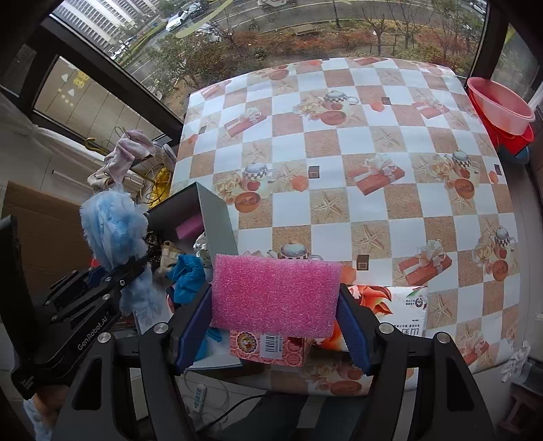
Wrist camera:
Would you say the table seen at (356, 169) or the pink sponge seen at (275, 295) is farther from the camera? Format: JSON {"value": "table"}
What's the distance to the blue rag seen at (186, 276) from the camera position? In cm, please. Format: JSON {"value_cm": 31.6}
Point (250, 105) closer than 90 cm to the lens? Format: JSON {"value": true}
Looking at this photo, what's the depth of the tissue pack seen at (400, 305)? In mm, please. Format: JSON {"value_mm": 222}
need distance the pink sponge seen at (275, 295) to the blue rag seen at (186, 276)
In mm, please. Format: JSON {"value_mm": 258}
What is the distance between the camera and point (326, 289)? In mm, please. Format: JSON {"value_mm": 101}
